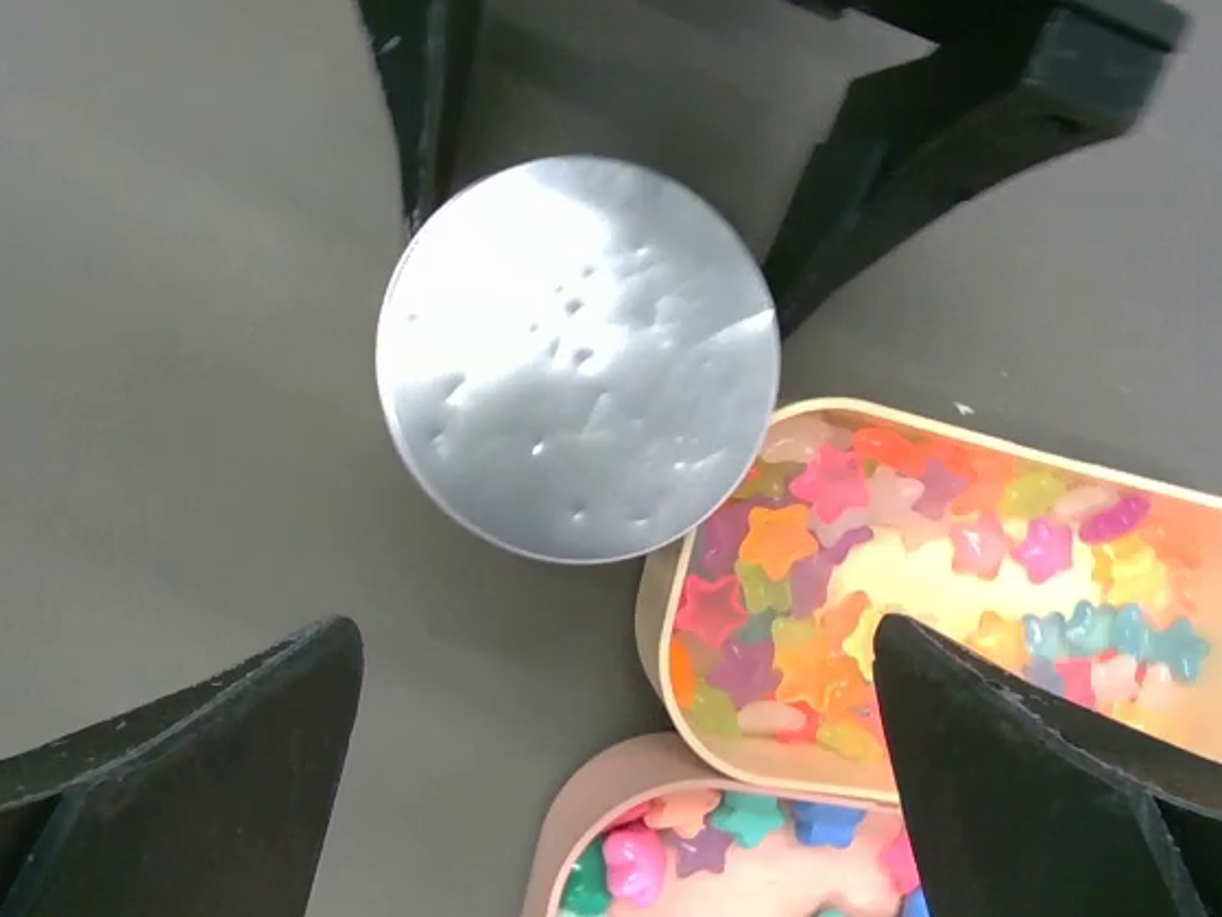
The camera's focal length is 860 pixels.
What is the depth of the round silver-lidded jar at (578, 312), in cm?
17.0
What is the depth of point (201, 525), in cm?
22.3
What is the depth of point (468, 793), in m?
0.249
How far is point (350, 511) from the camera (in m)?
0.230
